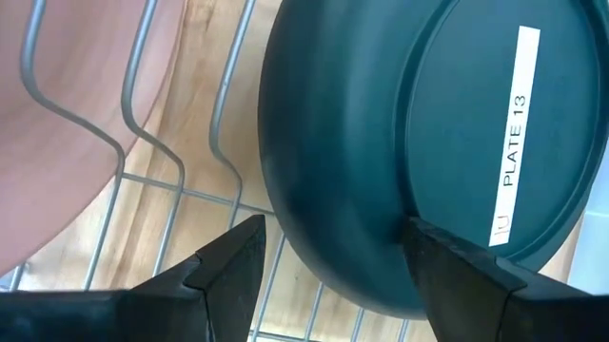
What left-right shift would put the TCP in line with the white label (inches)? Round it. Reply in plain English.
About 3 inches right.
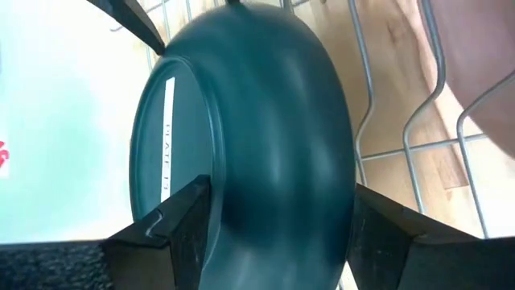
What left-right shift would put the TCP in line with the salmon-pink curve at (483, 80) (inches)? Round it. Reply in plain English.
About 5 inches right.
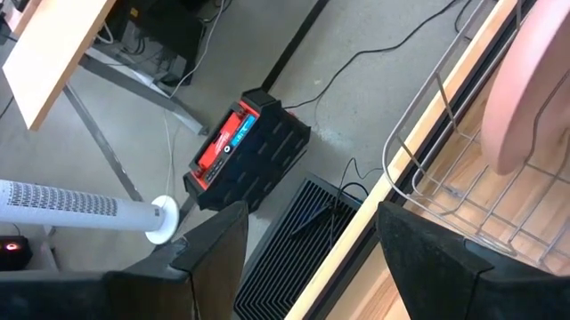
What left-right shift would put the TCP in line with the salmon-pink plate at (530, 84) (inches)? Round it. Reply in plain English.
About 6 inches right.
